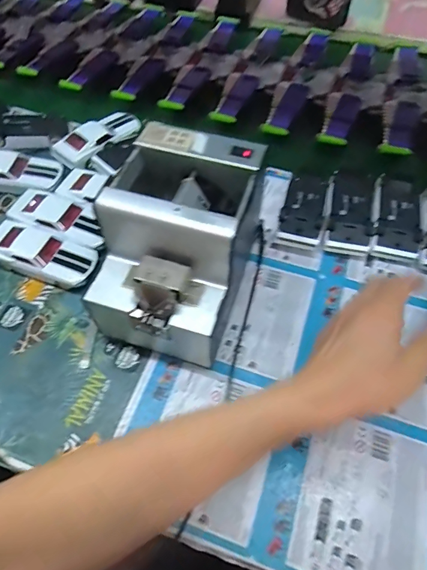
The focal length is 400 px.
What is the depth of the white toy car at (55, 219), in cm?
48.7
